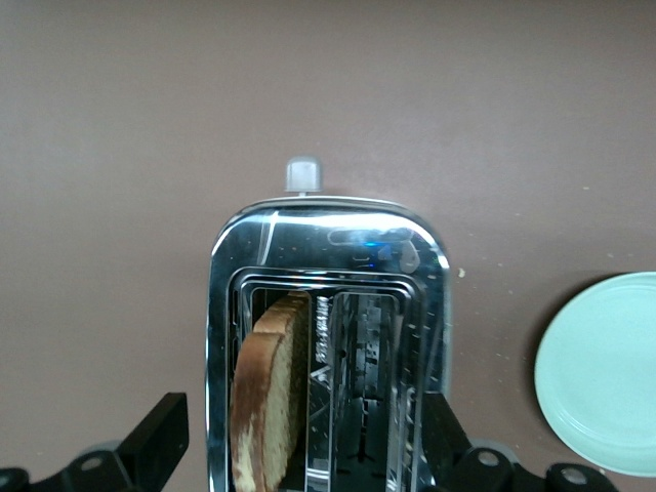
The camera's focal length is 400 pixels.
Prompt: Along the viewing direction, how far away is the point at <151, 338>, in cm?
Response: The point at <151, 338> sits about 45.4 centimeters away.

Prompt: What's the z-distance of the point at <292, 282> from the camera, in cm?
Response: Somewhere near 23.8 centimeters.

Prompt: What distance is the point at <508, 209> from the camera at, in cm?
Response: The camera is 39.5 centimeters from the point at <508, 209>.

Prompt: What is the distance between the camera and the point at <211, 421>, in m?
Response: Maybe 0.254 meters.

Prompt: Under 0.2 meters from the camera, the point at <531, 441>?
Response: Nope

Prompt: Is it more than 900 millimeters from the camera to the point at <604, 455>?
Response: Nope

